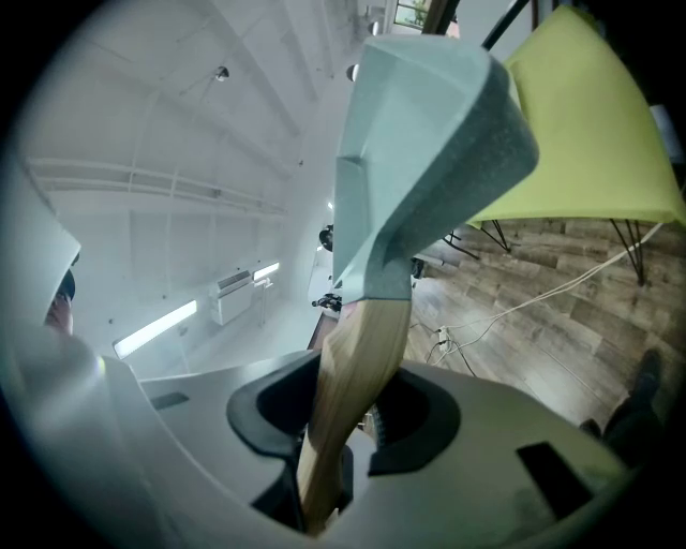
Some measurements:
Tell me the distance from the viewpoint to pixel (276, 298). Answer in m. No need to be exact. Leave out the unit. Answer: 5.8
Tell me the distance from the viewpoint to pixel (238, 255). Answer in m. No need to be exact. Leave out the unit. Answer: 3.5
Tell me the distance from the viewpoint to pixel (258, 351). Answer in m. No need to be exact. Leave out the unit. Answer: 3.5
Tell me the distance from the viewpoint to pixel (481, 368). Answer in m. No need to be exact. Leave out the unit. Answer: 0.9
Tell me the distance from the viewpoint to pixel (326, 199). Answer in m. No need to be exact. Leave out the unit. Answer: 5.1
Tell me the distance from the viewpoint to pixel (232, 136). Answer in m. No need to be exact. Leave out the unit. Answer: 2.1
